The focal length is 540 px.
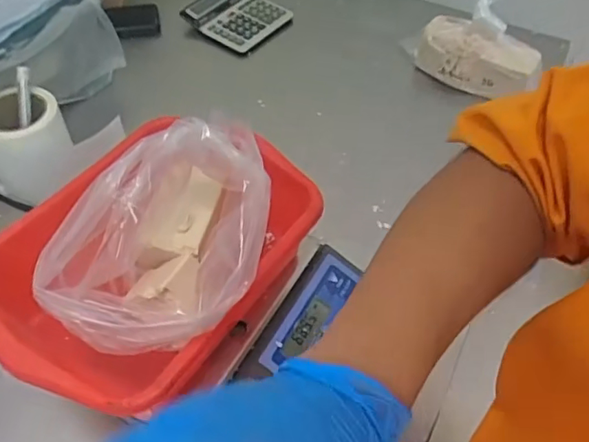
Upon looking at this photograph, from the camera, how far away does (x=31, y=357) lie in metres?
0.40

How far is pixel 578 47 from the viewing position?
1080 mm

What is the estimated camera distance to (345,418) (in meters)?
0.25

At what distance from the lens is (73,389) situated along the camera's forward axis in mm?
395

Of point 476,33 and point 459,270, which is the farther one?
point 476,33

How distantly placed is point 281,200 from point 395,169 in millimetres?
322

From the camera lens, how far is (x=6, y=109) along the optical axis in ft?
2.46

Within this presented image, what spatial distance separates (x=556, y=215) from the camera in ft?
1.07

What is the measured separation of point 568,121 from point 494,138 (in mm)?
42

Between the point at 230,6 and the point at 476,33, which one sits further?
the point at 230,6

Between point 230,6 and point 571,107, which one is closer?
point 571,107

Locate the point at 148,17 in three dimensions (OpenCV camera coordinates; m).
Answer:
(-0.270, -0.377, 1.009)

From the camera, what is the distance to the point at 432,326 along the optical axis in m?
0.30

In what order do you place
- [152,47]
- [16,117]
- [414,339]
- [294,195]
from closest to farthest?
[414,339] → [294,195] → [16,117] → [152,47]

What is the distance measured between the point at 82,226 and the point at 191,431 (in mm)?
256

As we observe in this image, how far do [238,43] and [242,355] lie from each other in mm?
635

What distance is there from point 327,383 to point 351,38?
0.74 m

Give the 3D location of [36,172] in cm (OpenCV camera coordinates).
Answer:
(-34.1, -6.4, 72.0)

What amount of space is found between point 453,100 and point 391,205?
0.837ft

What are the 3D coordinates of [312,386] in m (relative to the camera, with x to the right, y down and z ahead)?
(0.008, 0.078, 0.255)

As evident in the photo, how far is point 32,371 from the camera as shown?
400 millimetres

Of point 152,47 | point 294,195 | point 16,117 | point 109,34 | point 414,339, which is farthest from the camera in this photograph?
point 152,47

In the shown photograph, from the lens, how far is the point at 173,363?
0.41 m
